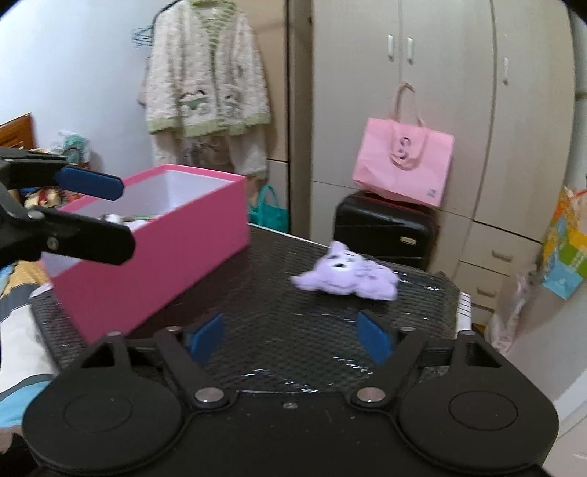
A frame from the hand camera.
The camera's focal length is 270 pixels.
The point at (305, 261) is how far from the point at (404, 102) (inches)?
31.1 in
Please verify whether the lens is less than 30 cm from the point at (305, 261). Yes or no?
No
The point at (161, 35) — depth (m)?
0.706 m
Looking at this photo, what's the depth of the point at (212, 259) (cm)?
36.4 cm
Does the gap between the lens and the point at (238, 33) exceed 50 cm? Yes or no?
Yes
